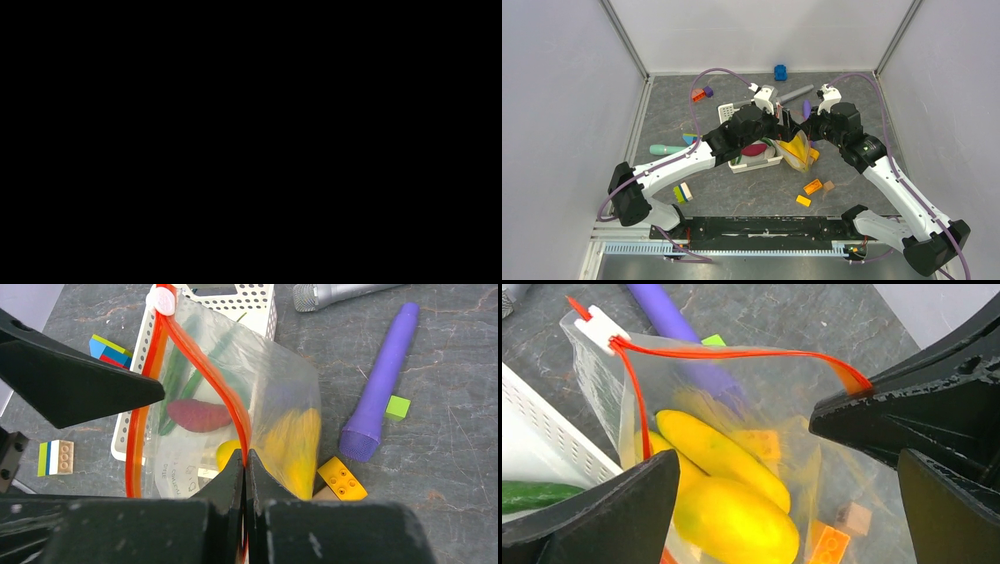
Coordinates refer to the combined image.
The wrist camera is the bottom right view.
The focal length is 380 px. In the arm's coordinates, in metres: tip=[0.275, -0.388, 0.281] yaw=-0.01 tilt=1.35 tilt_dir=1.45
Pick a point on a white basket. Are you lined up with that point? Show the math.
White basket: at (510, 389)
Where the gripper would land if it went straight down: (698, 520)
Gap right in the image ≈ -0.145 m
Gap up in the image ≈ 0.097 m
Image right, in the arm's axes = (cos(yaw), sin(yaw)) = (cos(-0.01), sin(-0.01)) = (1.000, -0.010)
Image up, in the arm's axes = (-sin(yaw), cos(yaw)) = (0.010, 1.000)
Move = gap right · image right + gap up · image up = -0.145 · (1.000, -0.010) + 0.097 · (0.010, 1.000) = (-0.144, 0.098) m
Goal = tip + move = (0.275, -0.388) + (-0.144, 0.098) = (0.131, -0.290) m
Distance to move = √((-0.144)² + 0.098²) = 0.174 m
Lined up (within 0.02 m)? 0.174 ≥ 0.02, so no
